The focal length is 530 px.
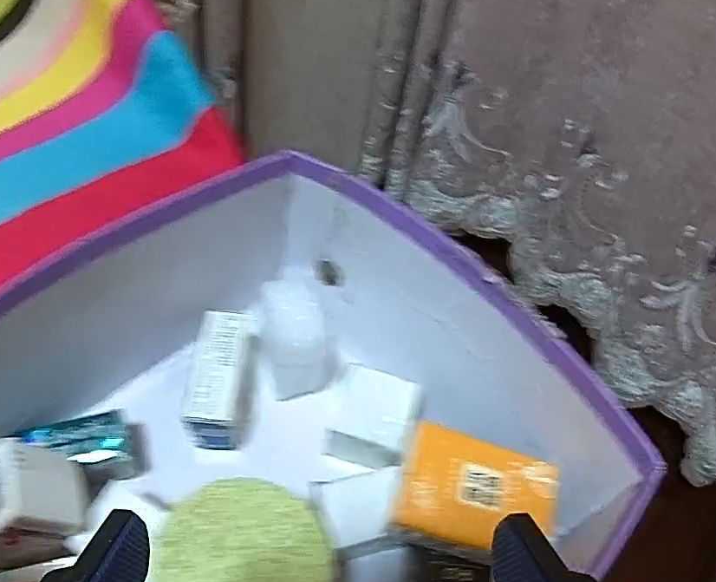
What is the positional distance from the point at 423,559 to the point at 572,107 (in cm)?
76.4

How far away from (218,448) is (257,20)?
65.8cm

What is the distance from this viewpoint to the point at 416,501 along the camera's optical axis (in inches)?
8.22

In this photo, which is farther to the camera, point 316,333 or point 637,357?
point 637,357

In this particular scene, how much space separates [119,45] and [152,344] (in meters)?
0.199

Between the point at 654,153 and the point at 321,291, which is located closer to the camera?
the point at 321,291

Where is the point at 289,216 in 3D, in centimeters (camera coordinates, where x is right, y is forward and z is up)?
(-3.9, 30.5, 4.4)

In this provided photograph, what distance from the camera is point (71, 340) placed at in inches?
9.45

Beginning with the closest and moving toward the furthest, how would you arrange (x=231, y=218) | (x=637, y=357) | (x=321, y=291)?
(x=231, y=218) → (x=321, y=291) → (x=637, y=357)

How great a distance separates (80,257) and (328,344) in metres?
0.167

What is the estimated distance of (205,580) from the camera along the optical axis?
0.187 meters

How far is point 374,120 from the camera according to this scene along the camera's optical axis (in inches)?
40.08

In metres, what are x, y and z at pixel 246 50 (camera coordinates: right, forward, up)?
(-0.158, 0.734, 0.367)

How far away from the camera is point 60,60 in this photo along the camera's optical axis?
321 millimetres

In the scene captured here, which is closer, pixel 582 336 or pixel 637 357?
pixel 637 357

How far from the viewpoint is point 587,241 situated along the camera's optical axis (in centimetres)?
84.4

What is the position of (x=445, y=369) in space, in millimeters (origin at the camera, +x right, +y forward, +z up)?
(47, 280, -41)

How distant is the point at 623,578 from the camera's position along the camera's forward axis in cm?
73.8

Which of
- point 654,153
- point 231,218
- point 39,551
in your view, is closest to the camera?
point 39,551

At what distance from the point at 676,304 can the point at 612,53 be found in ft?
1.270

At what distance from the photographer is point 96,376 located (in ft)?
0.888

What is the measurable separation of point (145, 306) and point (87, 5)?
233 millimetres

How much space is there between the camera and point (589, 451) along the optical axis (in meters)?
0.218
